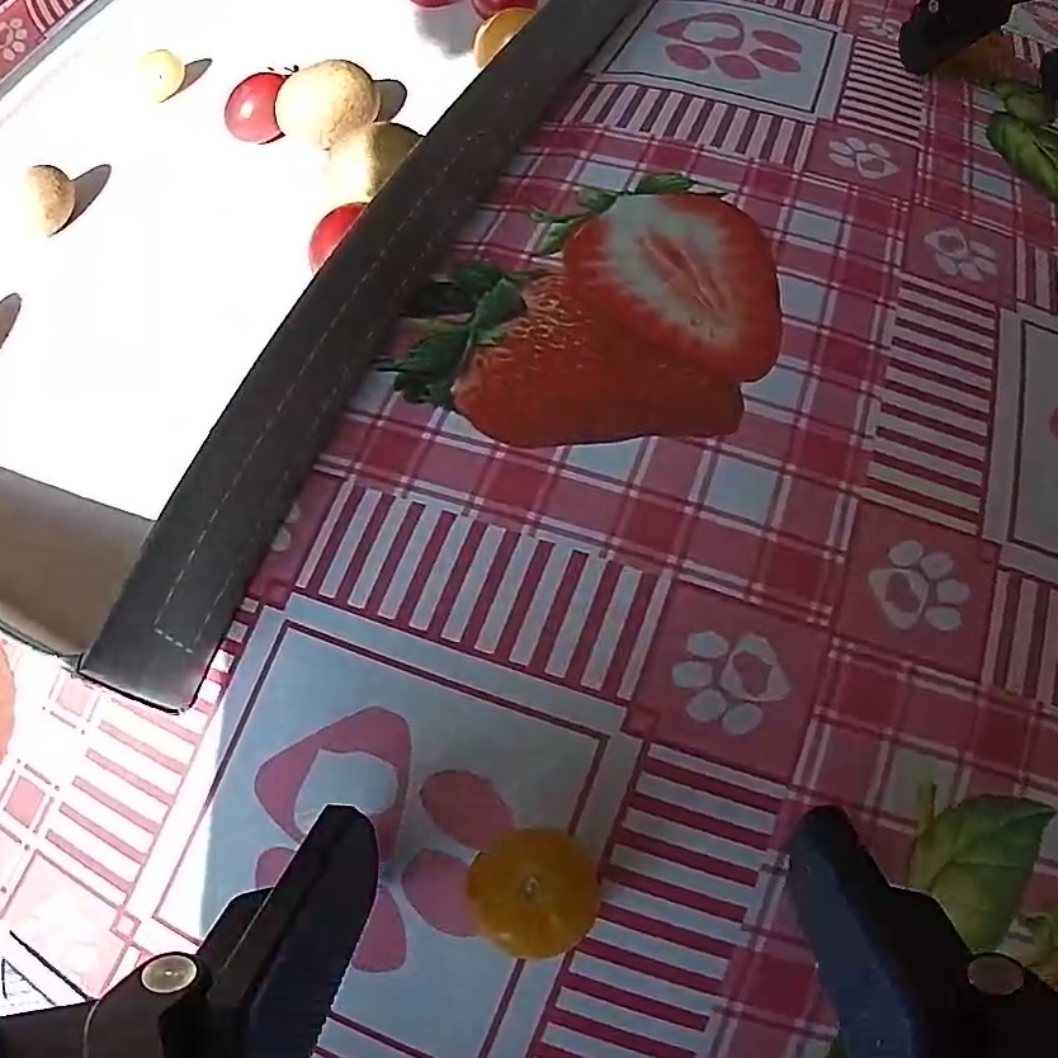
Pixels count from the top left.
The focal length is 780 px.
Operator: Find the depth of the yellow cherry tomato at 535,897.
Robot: 104 mm or so.
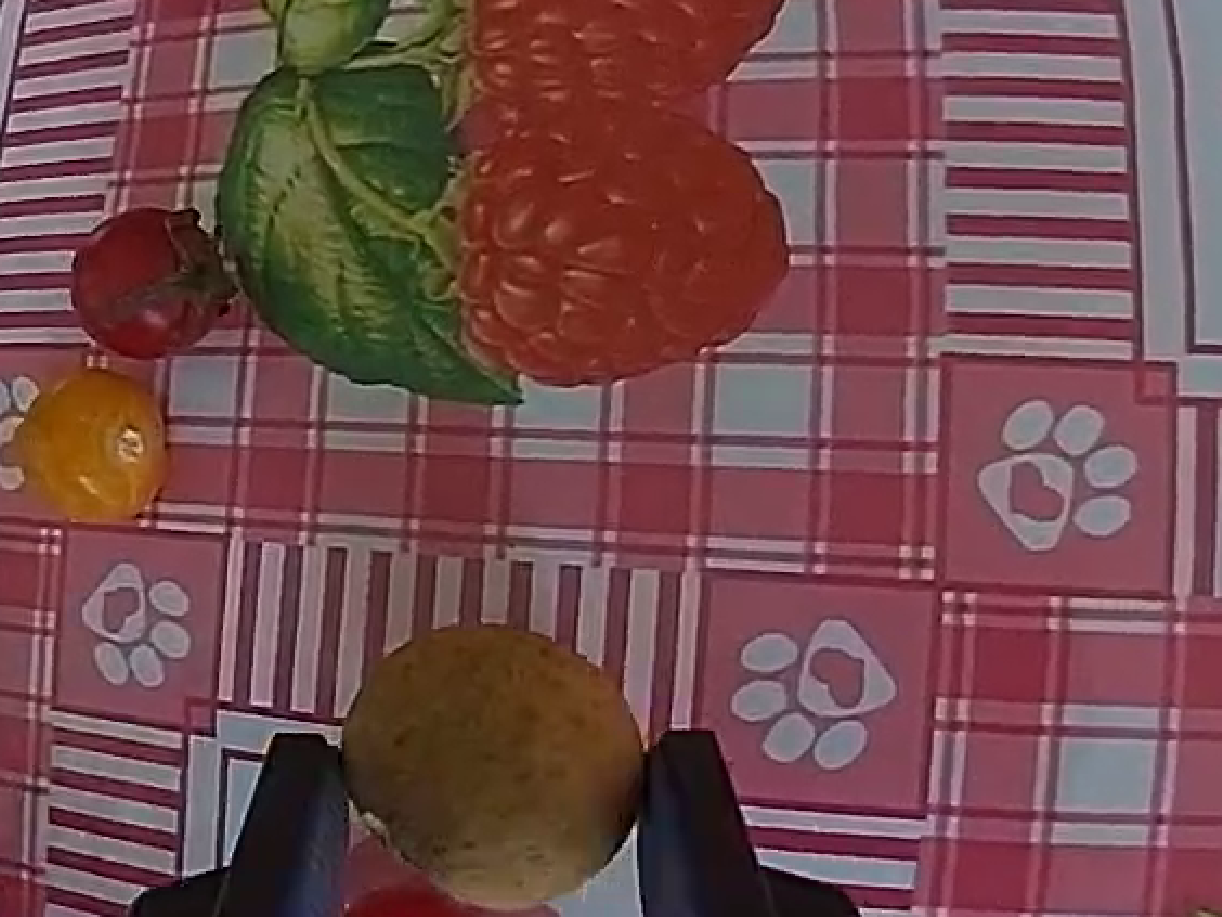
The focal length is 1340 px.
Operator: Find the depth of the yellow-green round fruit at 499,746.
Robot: 113 mm or so.
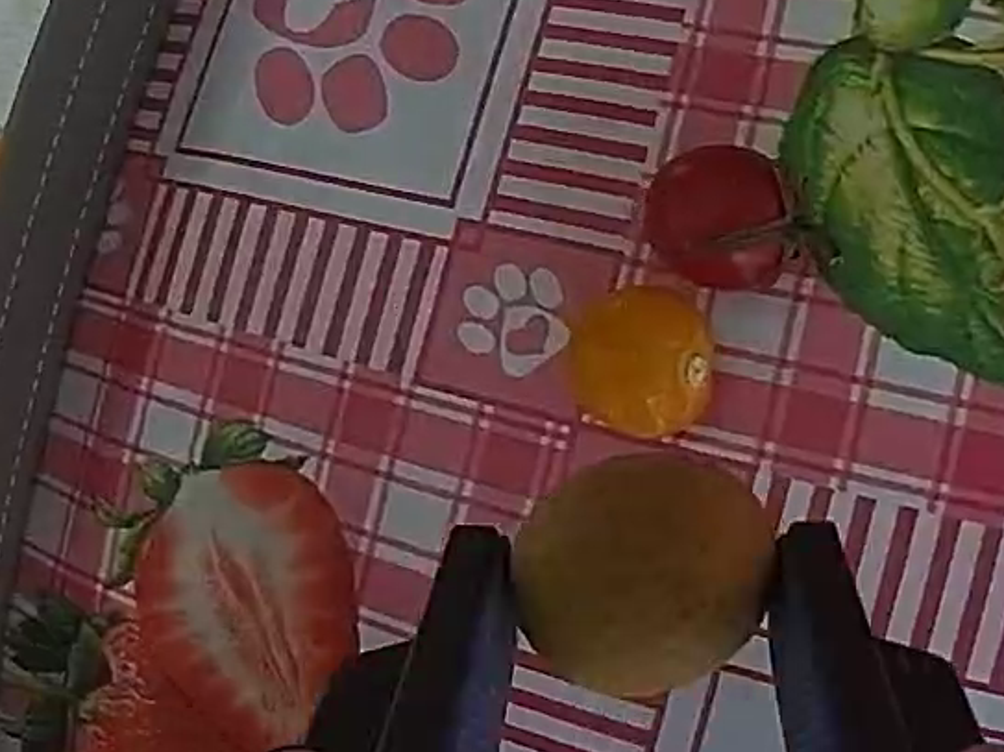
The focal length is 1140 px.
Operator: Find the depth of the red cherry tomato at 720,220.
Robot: 163 mm or so.
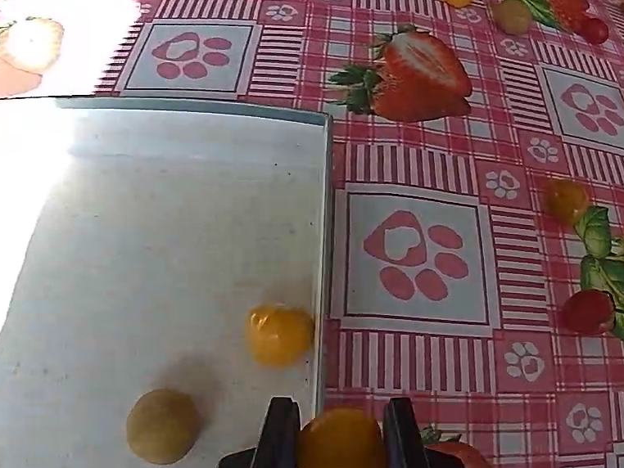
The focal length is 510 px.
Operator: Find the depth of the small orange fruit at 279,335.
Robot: 181 mm or so.
